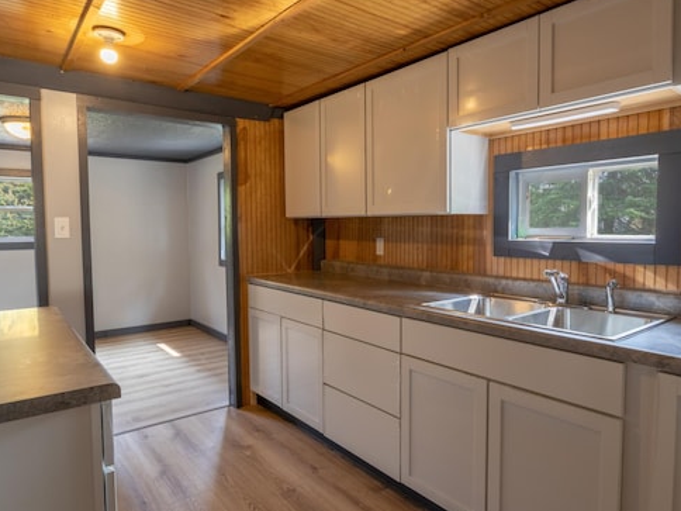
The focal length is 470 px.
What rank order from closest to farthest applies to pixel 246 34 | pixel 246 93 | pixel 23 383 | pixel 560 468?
1. pixel 23 383
2. pixel 560 468
3. pixel 246 34
4. pixel 246 93

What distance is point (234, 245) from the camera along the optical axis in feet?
11.1

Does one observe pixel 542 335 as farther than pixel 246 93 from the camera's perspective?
No

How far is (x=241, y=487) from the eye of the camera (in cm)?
236

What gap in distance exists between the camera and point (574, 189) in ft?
7.18

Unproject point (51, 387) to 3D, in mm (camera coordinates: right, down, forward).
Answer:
(-658, 302, 1123)

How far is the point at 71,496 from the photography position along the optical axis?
1.13 meters

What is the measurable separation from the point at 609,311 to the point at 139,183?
5.37 metres

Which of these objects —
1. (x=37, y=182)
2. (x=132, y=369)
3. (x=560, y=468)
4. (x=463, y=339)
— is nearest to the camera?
(x=560, y=468)

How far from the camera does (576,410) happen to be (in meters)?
1.48

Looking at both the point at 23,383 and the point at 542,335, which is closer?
the point at 23,383

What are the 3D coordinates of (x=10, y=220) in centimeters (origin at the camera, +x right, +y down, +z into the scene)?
(-350, -37, 527)

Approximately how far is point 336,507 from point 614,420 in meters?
1.33

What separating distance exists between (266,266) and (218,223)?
6.75 ft

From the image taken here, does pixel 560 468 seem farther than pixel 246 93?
No

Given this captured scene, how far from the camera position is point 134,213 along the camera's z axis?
5807 millimetres

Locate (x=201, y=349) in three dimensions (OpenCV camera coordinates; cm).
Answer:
(-143, 98, 501)

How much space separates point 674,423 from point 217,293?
188 inches

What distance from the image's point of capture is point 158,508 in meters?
2.22

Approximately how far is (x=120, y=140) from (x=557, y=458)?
4.68m

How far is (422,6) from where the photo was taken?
191 centimetres

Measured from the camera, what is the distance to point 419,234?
2915mm

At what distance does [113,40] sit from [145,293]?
4.19 meters
